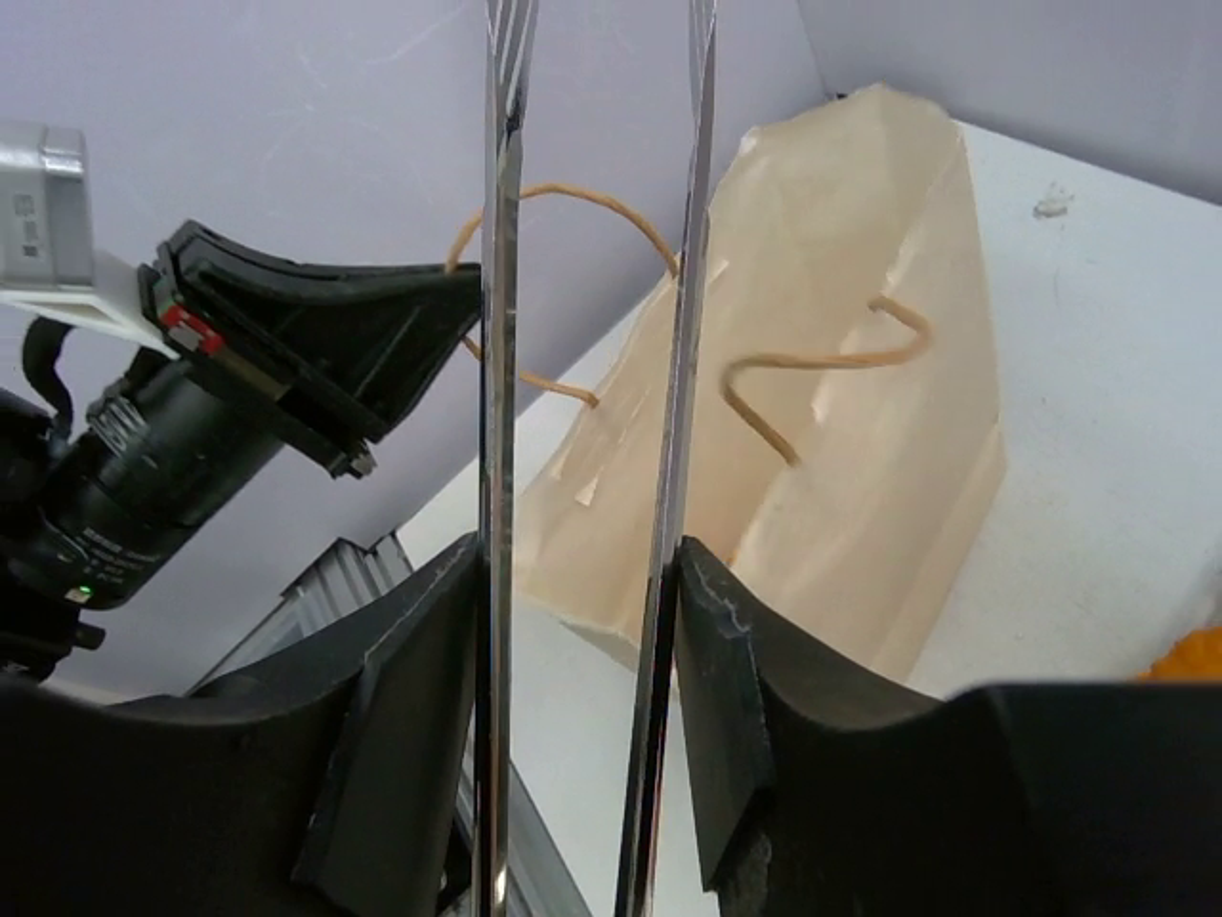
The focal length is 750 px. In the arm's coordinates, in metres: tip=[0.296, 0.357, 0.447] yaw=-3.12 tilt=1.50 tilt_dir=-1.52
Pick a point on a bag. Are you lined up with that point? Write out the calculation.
Bag: pixel (829, 186)
Going straight down, the gripper lands at: (912, 844)
Offset right in the image ≈ 0.060 m, after correcting for the viewing angle (in raw pixels, the point is left of the landing spot)
Offset up in the image ≈ 0.238 m
Image right, in the arm's axes = (cos(yaw), sin(yaw)) = (cos(-3.12), sin(-3.12)) = (-1.000, -0.022)
Image up, in the arm's axes = (-sin(yaw), cos(yaw)) = (0.022, -1.000)
Move = offset right × image right + offset up × image up = 0.060 × (-1.000, -0.022) + 0.238 × (0.022, -1.000) = (-0.055, -0.239) m
Target = tip + move = (0.296, 0.357) + (-0.055, -0.239) = (0.241, 0.118) m
Distance to move = √((-0.055)² + (-0.239)²) = 0.245 m
Lined up (within 0.02 m)? 0.245 ≥ 0.02, so no
